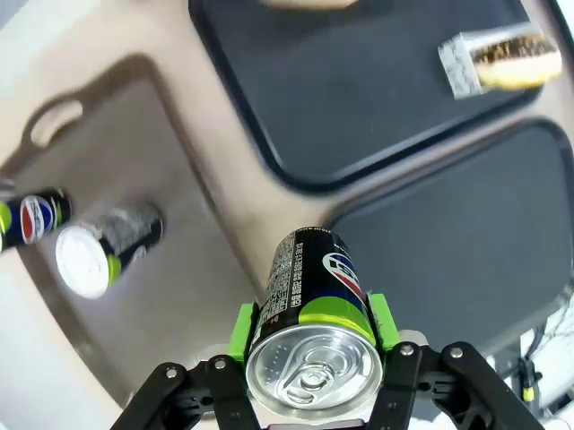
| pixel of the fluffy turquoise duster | Not in the image |
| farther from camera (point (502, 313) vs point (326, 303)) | Point (502, 313) |
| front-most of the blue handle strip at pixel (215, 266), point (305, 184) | Can't see any blue handle strip |
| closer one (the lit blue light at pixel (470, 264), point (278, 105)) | Not in the image |
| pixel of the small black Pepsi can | (314, 296) |
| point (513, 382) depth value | 55.7 cm |
